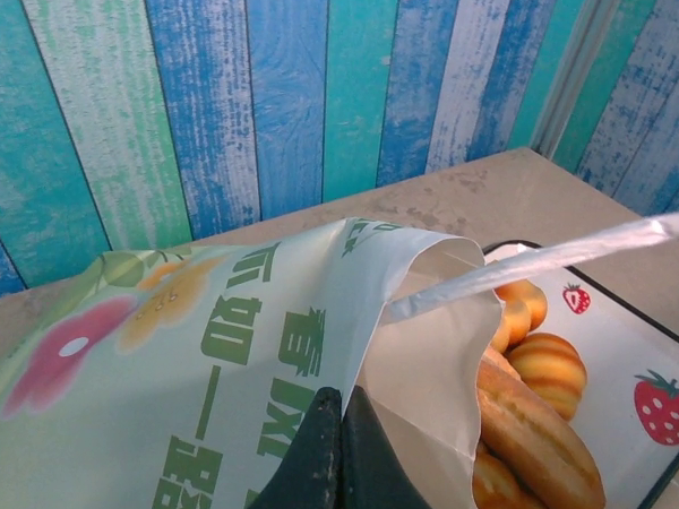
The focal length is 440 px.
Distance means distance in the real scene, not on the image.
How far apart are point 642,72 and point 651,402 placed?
0.51 metres

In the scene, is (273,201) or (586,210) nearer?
(273,201)

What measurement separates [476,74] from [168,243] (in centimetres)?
50.2

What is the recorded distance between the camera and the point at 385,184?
69.5 cm

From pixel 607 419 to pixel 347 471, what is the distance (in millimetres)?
436

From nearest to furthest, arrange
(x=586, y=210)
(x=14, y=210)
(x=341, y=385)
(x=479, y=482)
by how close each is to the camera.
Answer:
(x=341, y=385)
(x=479, y=482)
(x=14, y=210)
(x=586, y=210)

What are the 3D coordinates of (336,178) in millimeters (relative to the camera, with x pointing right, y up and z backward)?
(-4, 109, -634)

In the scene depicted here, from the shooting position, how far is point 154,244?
544mm

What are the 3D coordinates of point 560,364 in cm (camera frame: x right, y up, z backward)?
(19.5, -9.7, -38.6)

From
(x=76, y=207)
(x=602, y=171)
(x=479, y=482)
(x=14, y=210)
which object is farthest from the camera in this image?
(x=602, y=171)

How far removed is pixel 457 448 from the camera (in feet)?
0.45

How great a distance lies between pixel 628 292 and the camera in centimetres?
53.4

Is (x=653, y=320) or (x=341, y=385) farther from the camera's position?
(x=653, y=320)

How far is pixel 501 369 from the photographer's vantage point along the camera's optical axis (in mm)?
377

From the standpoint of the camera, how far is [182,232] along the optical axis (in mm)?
556

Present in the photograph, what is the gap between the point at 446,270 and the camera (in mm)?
129

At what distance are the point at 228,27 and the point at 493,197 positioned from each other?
0.43 metres

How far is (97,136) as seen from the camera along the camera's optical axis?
0.44m

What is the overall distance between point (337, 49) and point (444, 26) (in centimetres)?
16.1

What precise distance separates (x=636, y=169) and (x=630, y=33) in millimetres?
205

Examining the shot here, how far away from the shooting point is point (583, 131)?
76.6 centimetres

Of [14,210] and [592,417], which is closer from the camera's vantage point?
[592,417]

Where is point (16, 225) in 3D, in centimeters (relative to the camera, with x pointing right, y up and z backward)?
(-33.3, 3.0, -44.9)
